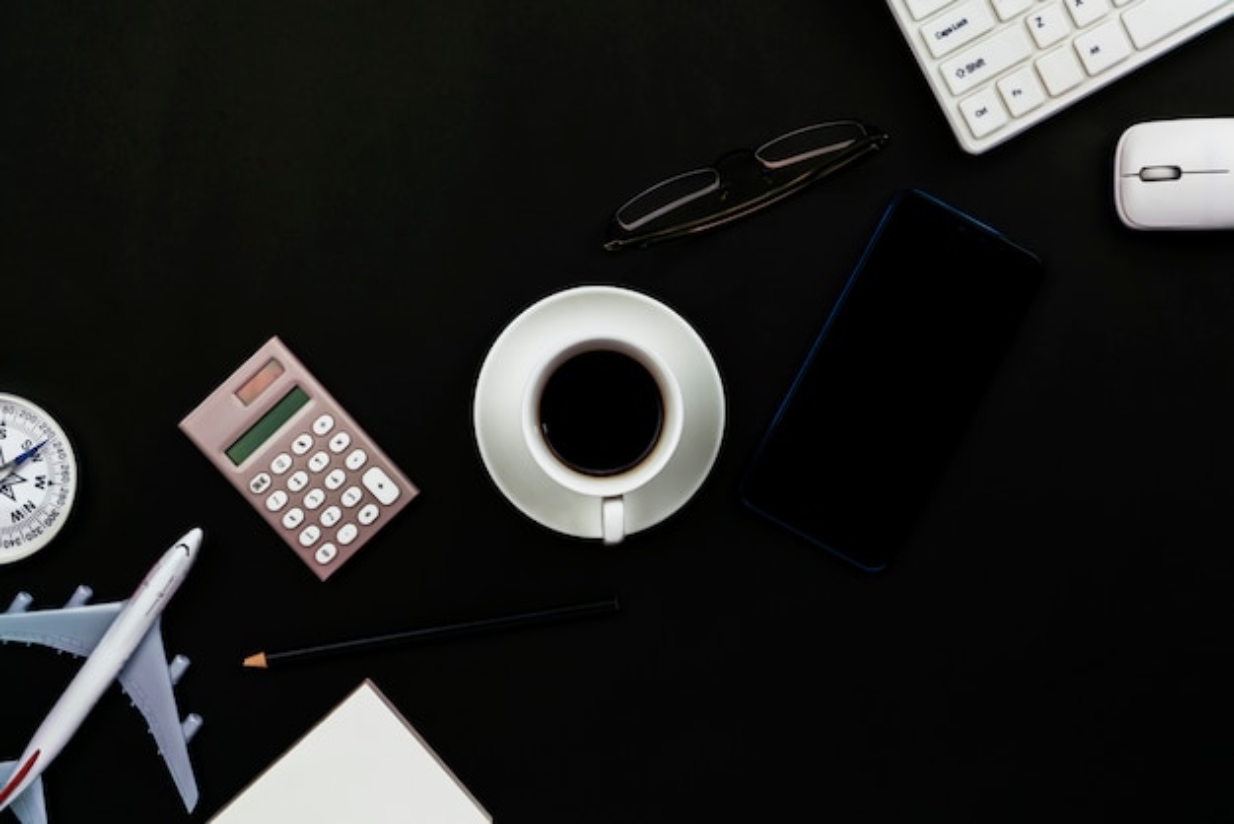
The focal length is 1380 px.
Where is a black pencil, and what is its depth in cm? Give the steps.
Location: (434, 633)
Endpoints: (245, 661), (616, 606)
Size in pixels = √((616 − 245)² + (661 − 606)²) = 375 px
True size ≈ 17.1 cm
Distance = focal length × true size ÷ size in pixels = 1380 × 17.1 ÷ 375 = 62.9 cm
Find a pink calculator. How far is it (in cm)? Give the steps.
Location: (298, 458)
Endpoints: (227, 379), (371, 537)
Size in pixels = √((371 − 227)² + (537 − 379)²) = 214 px
True size ≈ 9.7 cm
Distance = focal length × true size ÷ size in pixels = 1380 × 9.7 ÷ 214 = 62.6 cm
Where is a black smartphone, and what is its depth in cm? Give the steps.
Location: (893, 379)
Endpoints: (807, 537), (976, 221)
Size in pixels = √((976 − 807)² + (537 − 221)²) = 358 px
True size ≈ 16.5 cm
Distance = focal length × true size ÷ size in pixels = 1380 × 16.5 ÷ 358 = 63.6 cm
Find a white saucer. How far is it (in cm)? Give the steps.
Location: (560, 336)
Endpoints: (476, 434), (718, 373)
Size in pixels = √((718 − 476)² + (434 − 373)²) = 250 px
True size ≈ 11.3 cm
Distance = focal length × true size ÷ size in pixels = 1380 × 11.3 ÷ 250 = 62.4 cm
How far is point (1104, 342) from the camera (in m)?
0.635
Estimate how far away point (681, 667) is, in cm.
64.1
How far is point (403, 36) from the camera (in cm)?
62.6
